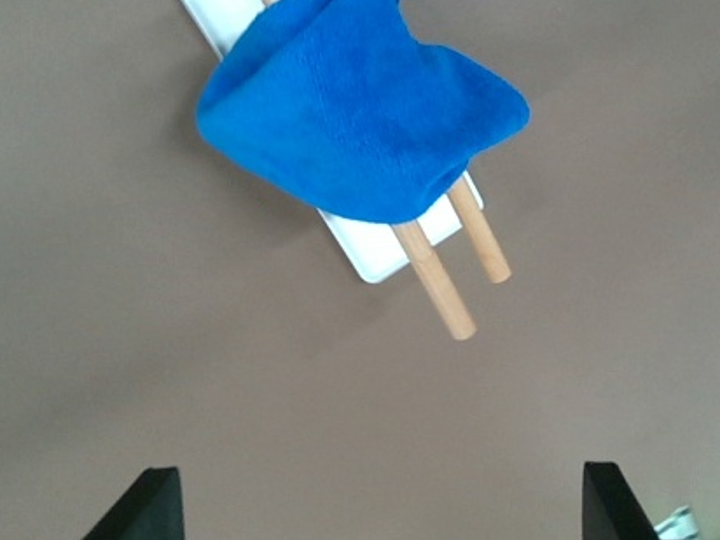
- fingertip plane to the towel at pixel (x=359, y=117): 164 mm
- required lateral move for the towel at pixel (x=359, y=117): left
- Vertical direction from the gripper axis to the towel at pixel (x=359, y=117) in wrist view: up
